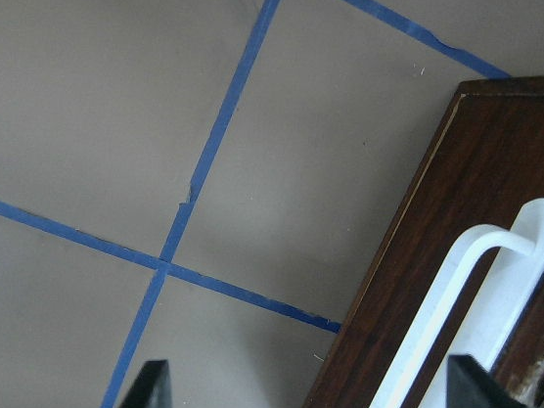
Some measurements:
* **TCP aim correction toward the handle at (492, 311):** Right by 9.4 centimeters and up by 0.1 centimeters
* **the handle at (492, 311) depth along approach from the fingertips:** 5.6 centimeters
